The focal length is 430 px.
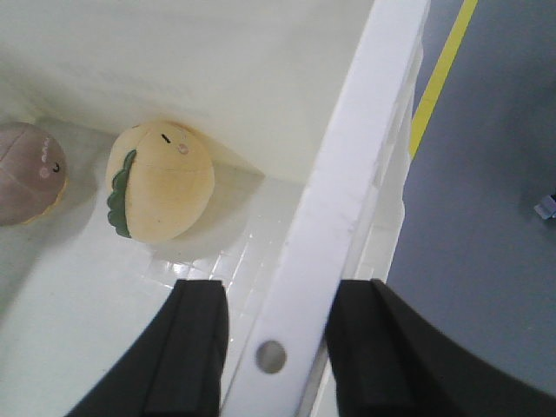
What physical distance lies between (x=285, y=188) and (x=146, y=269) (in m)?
0.123

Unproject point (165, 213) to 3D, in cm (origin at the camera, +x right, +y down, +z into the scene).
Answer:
(-8.6, 1.5, 33.2)

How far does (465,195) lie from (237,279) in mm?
1089

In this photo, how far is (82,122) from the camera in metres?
0.363

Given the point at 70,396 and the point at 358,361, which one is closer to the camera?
the point at 358,361

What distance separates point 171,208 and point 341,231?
24.6cm

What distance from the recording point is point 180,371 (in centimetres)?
7.6

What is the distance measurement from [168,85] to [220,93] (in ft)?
0.120

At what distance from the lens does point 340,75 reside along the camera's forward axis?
220mm

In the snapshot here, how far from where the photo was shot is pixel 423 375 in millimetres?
72

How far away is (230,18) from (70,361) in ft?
0.888

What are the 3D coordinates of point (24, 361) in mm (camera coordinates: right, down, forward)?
(-193, 128, 331)

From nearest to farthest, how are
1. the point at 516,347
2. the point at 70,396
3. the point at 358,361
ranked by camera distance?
the point at 358,361, the point at 70,396, the point at 516,347

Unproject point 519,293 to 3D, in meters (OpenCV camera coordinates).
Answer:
(0.638, 0.262, 1.145)

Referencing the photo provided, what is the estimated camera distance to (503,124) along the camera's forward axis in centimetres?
130.9

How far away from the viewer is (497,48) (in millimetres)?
1382

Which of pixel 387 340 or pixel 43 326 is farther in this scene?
pixel 43 326

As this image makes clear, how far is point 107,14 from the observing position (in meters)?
0.238

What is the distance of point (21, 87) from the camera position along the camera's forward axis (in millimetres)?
385

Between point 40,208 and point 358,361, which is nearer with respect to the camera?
point 358,361

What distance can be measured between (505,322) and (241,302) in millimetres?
1055

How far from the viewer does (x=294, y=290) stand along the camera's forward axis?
0.329ft

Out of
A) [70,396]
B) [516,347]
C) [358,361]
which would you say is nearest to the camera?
[358,361]
